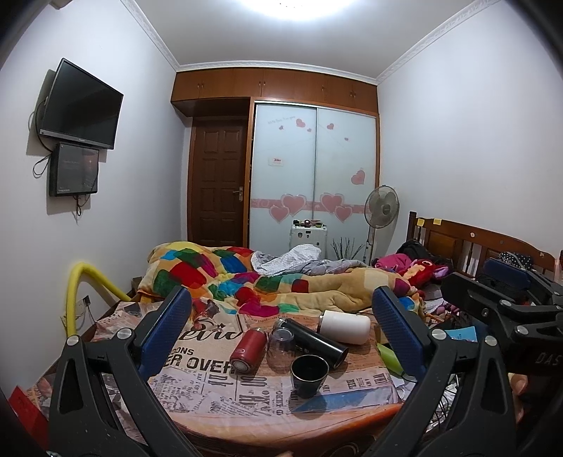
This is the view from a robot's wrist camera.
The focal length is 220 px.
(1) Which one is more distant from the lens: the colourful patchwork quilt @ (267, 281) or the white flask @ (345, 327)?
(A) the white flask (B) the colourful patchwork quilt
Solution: (B) the colourful patchwork quilt
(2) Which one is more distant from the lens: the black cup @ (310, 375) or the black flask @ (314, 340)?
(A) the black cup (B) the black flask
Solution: (B) the black flask
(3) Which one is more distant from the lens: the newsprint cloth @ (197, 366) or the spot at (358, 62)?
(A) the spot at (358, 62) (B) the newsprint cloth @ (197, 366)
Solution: (A) the spot at (358, 62)
